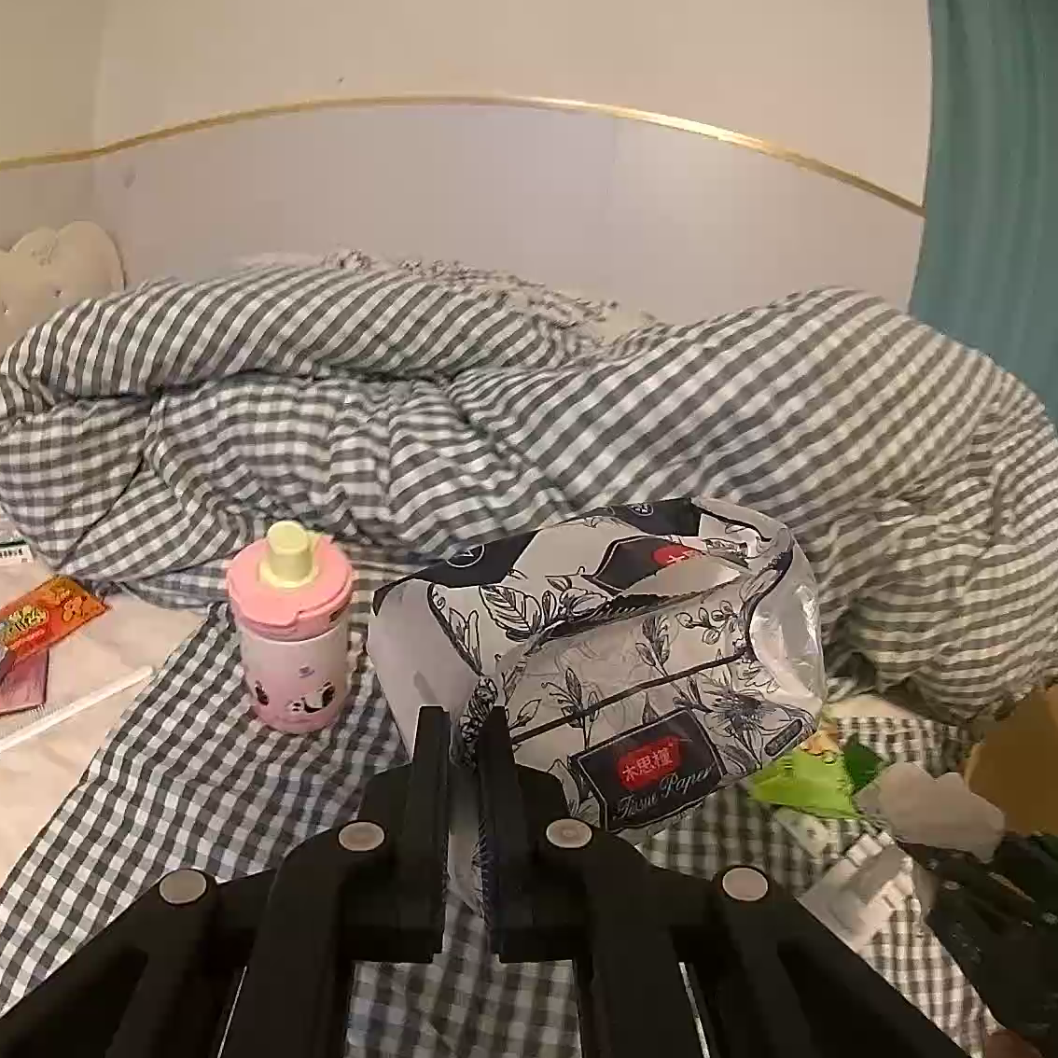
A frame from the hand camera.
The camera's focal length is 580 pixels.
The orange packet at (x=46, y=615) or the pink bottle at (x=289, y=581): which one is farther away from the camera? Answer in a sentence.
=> Seen from the camera, of the orange packet at (x=46, y=615) and the pink bottle at (x=289, y=581) the further one is the orange packet.
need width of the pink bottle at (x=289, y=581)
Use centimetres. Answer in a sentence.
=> Measured across, the pink bottle at (x=289, y=581) comes to 7.2 centimetres.
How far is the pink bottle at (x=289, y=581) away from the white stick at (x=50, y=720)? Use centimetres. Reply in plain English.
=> Straight-line distance, the pink bottle at (x=289, y=581) to the white stick at (x=50, y=720): 26.4 centimetres.
